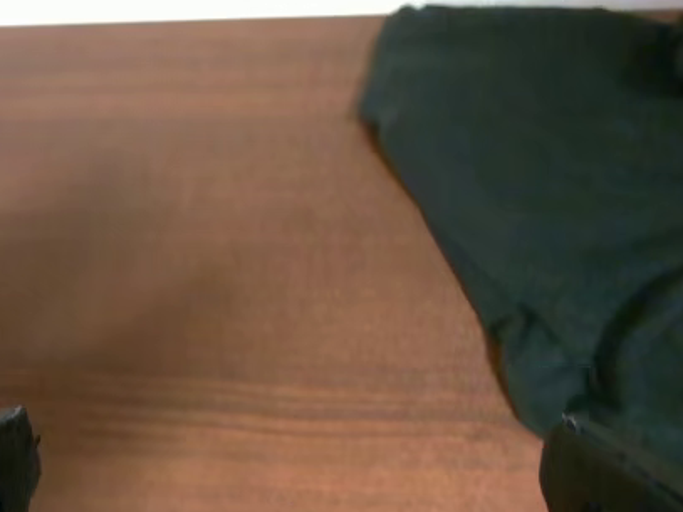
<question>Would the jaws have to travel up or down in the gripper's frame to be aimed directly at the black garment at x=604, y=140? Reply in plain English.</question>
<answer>For pointing at the black garment at x=604, y=140, the required vertical shift in the gripper's own frame is down.</answer>
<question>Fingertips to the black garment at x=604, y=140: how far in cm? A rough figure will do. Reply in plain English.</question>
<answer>Right now, the black garment is 42 cm from the gripper tips.</answer>
